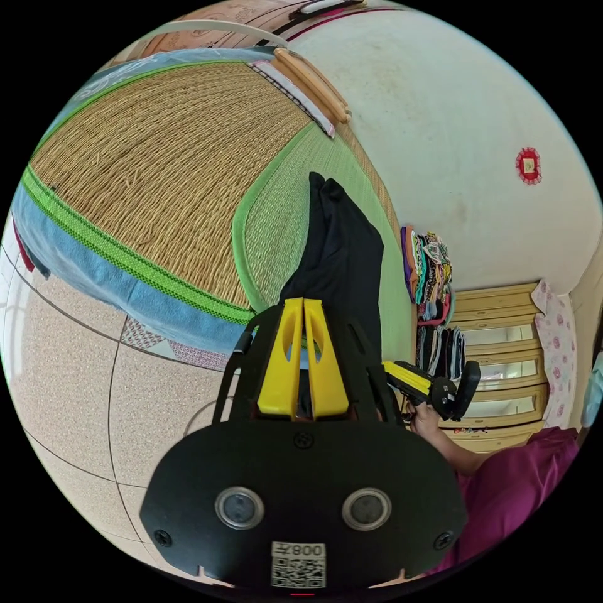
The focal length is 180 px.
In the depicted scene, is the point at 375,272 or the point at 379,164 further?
the point at 379,164

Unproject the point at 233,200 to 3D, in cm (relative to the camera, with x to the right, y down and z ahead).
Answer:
(-10.6, -15.9, 22.3)

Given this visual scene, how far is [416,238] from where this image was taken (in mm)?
1395

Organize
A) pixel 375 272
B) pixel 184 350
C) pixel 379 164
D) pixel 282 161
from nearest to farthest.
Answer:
pixel 282 161
pixel 375 272
pixel 184 350
pixel 379 164

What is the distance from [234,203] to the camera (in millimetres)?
224

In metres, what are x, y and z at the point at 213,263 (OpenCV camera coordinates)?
(-0.113, -0.053, 0.196)

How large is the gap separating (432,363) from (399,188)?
5.755 feet

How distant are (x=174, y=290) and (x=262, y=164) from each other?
28.5cm

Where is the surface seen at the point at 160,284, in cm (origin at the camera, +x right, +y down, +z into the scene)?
(-15.0, -2.4, 14.6)

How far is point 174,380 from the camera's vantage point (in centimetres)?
70.1

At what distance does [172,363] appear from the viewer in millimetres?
707

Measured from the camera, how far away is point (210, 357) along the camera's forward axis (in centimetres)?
86.3

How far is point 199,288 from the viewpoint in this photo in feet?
0.59

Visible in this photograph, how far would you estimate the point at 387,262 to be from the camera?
891 millimetres

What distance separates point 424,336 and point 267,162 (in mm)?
2159

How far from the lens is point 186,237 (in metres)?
0.17

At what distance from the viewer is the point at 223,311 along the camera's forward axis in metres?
0.20

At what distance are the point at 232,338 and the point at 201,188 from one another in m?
0.22

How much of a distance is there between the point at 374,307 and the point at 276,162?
0.48 meters

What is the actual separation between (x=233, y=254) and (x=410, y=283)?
151.4cm

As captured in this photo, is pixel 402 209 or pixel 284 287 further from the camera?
pixel 402 209

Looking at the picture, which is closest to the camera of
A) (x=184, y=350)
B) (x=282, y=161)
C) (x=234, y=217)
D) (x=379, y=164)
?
(x=234, y=217)

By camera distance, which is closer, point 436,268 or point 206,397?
point 206,397
